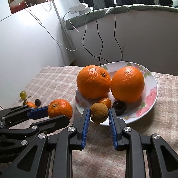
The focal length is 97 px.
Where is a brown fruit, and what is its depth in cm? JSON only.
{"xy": [98, 115], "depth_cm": 11.7}
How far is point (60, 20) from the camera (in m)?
0.530
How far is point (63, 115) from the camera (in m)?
0.120
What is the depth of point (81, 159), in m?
0.131
